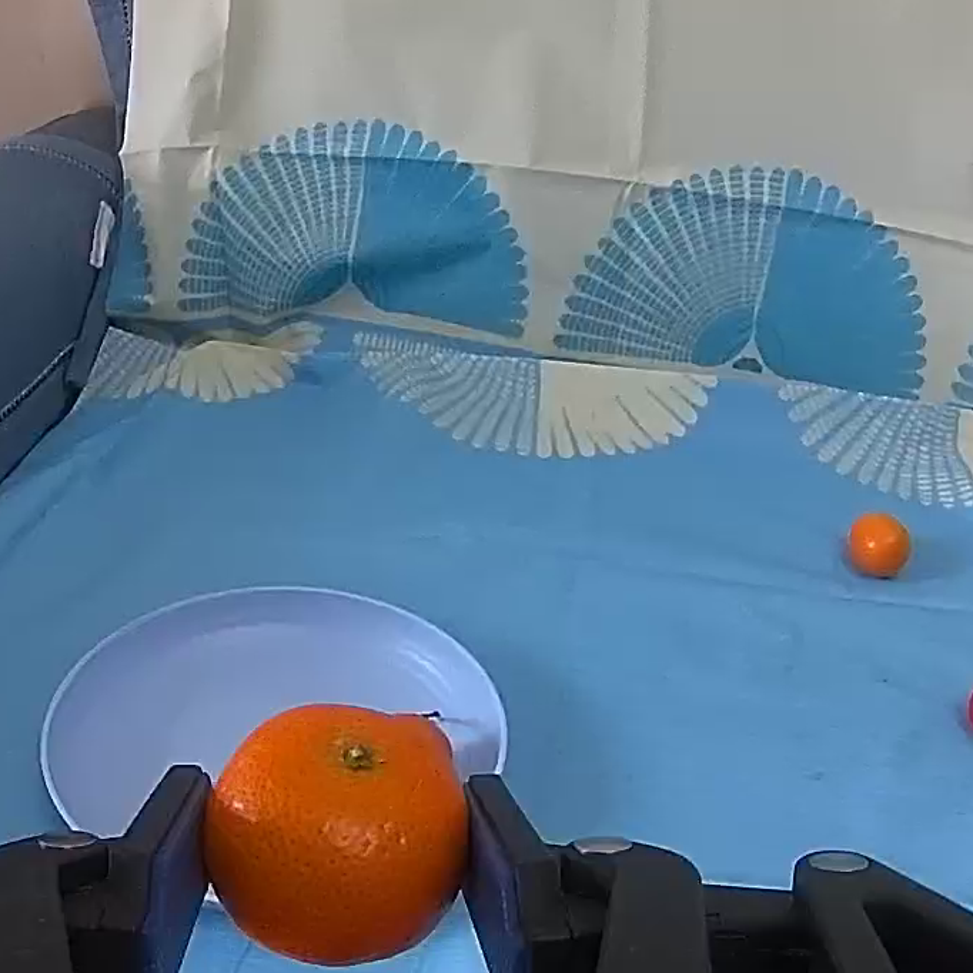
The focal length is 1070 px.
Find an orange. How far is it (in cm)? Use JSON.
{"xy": [337, 815], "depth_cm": 12.0}
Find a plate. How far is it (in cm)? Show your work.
Position in the image: (179, 686)
Opposite edges: (42, 734), (477, 663)
Size in pixels = √((477 − 42)² + (734 − 663)²) = 441 px
Real size ≈ 19.3 cm
Distance from the camera = focal length × real size / size in pixels = 1070 × 19.3 / 441 = 46.8 cm
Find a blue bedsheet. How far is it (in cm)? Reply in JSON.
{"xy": [718, 655], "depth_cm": 50.4}
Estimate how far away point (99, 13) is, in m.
0.79
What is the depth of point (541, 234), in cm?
71.9
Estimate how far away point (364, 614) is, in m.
0.51
